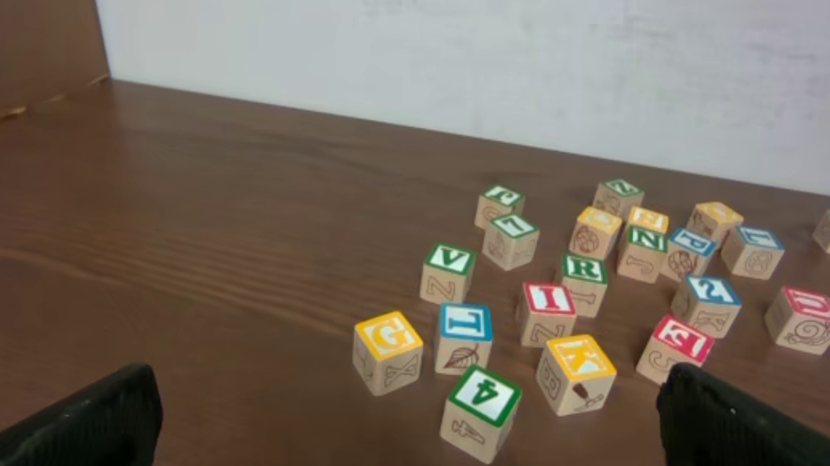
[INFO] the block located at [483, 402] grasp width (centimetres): 3.4
